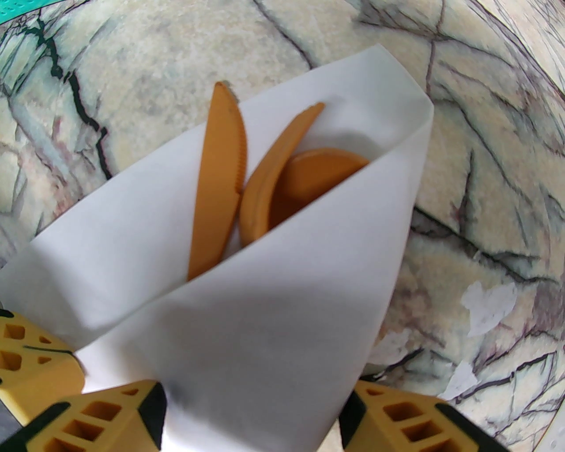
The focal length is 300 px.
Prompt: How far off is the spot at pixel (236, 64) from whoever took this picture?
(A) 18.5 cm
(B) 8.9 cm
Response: (B) 8.9 cm

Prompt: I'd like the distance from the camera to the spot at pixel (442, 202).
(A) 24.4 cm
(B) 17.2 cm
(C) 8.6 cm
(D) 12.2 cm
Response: (C) 8.6 cm

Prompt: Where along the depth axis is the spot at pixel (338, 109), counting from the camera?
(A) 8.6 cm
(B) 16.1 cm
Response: (A) 8.6 cm

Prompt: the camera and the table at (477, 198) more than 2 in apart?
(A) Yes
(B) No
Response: (A) Yes

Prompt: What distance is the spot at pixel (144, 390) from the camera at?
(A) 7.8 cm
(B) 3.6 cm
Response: (A) 7.8 cm

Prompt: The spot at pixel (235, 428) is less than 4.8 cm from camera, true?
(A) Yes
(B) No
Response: (B) No

